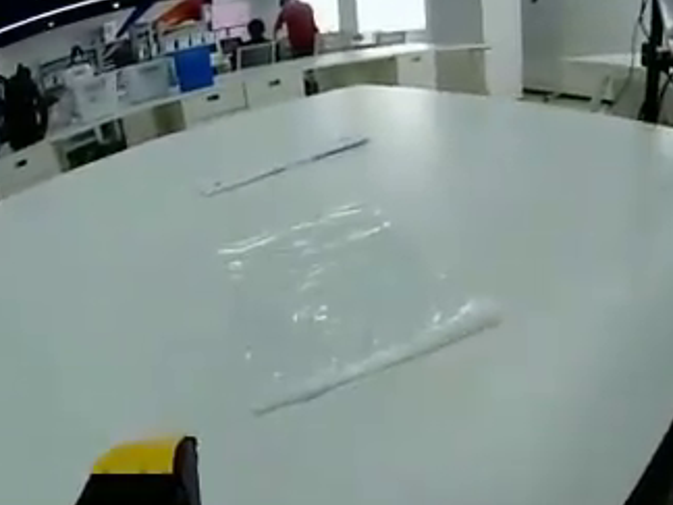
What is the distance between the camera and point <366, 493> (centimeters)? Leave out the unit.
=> 19.1
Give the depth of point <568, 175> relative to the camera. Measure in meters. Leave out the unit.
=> 0.491
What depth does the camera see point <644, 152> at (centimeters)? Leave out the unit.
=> 53.2
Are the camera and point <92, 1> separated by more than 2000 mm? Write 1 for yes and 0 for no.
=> 1
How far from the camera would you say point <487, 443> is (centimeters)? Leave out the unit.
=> 20.0
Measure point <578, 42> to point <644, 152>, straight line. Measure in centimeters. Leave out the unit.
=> 434.1
